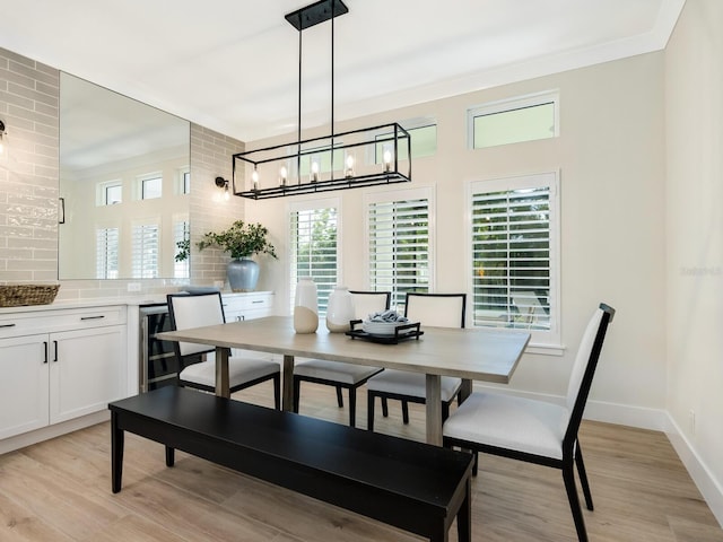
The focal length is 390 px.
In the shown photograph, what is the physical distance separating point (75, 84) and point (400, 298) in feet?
11.5

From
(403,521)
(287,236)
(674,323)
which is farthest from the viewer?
(287,236)

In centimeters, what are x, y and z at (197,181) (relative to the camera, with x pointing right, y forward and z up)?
(-189, 444, 103)

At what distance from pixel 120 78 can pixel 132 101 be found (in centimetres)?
23

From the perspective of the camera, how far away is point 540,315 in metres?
3.36

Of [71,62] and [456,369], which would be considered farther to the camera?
[71,62]

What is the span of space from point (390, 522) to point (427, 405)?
598mm

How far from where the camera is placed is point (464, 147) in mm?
3676

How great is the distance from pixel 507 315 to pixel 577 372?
5.82 feet

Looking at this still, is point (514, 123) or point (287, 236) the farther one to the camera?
point (287, 236)

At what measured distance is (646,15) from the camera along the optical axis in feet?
8.93

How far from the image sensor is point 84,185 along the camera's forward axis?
3.39 metres

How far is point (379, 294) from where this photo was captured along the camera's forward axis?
3354mm

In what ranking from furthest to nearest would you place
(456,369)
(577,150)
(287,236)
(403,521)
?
(287,236), (577,150), (456,369), (403,521)

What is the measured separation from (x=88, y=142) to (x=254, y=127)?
190 cm

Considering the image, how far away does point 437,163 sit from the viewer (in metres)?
3.80

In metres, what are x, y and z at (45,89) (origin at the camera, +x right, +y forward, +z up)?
(-2.58, 3.15, 1.48)

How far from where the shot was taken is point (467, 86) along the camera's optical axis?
363 centimetres

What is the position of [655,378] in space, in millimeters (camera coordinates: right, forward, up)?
(2265, 2969, -830)

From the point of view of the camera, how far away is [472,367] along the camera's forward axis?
1.61 metres

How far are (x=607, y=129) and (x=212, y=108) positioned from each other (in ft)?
12.8

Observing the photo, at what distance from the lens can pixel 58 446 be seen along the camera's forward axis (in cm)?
273
